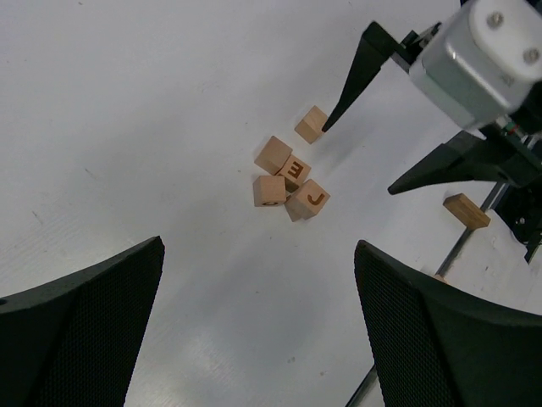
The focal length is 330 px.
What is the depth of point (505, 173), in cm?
19.5
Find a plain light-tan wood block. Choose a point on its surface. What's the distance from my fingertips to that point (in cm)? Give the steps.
Where the fingertips would meet: at (256, 245), depth ≈ 14.9 cm
Plain light-tan wood block: at (272, 158), depth ≈ 38.2 cm
Ahead = object depth − fingertip depth = 38.2 − 14.9 = 23.3 cm
Right of the fingertips ≈ 0.9 cm
Down from the fingertips ≈ -7.1 cm
Distance = √(ahead² + right² + down²) = √(23.3² + 0.9² + (-7.1)²) = 24.4 cm
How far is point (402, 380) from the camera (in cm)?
9.4
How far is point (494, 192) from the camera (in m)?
0.522
